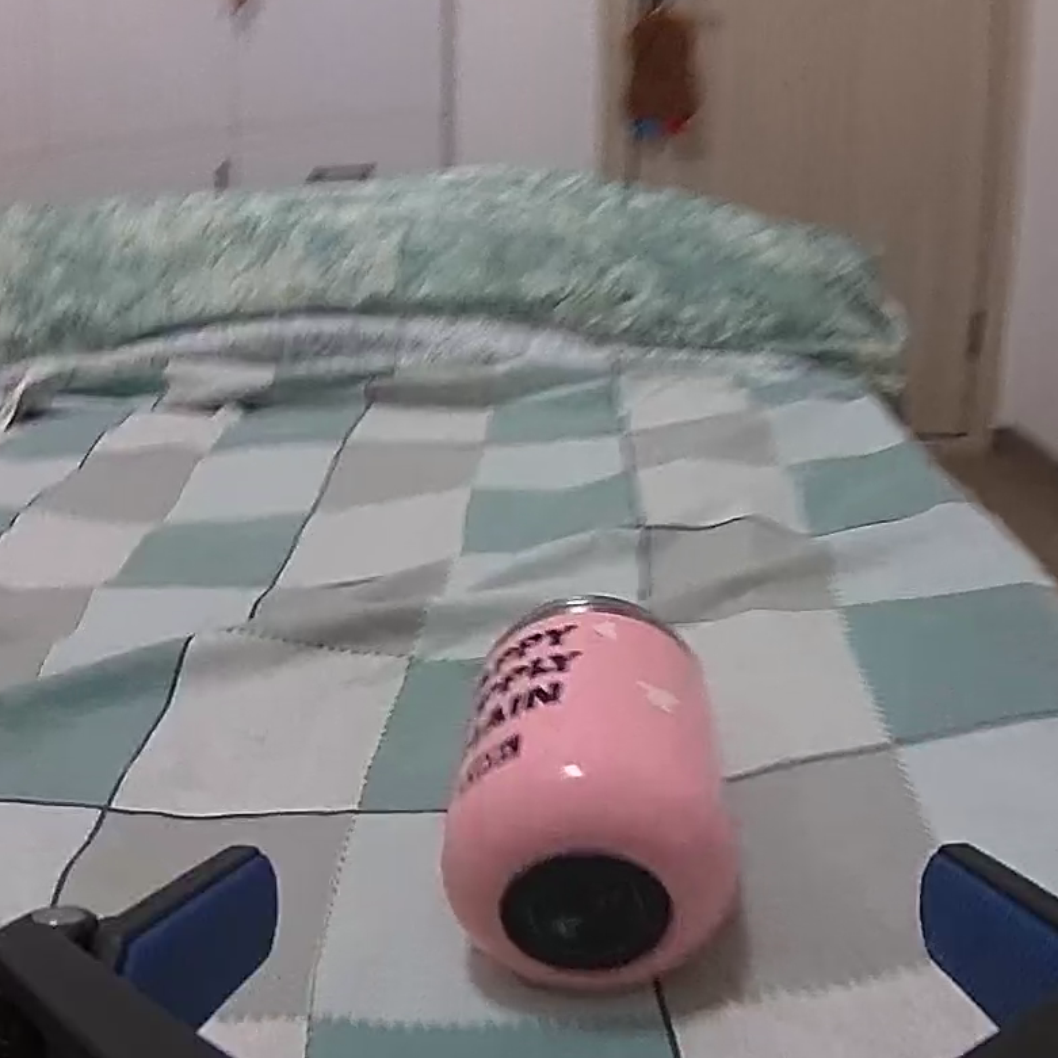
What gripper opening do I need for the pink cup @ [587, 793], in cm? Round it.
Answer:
I'd put it at 7 cm.
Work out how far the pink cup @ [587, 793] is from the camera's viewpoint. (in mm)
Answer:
Close to 246 mm.
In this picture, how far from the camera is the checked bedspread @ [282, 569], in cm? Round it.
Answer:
51 cm.
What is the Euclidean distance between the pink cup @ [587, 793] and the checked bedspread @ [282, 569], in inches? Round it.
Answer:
Looks like 13 in.
